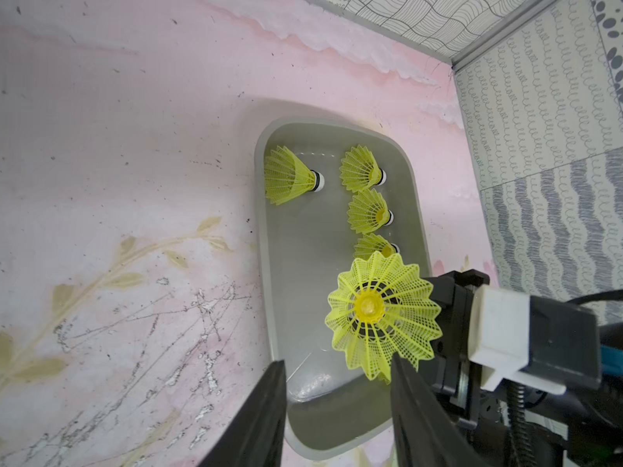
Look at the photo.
the neon-yellow shuttlecock at pixel (382, 315) left/right of gripper = right
jaw tips to the neon-yellow shuttlecock at pixel (382, 315) forward along the gripper's pointing direction = 2 in
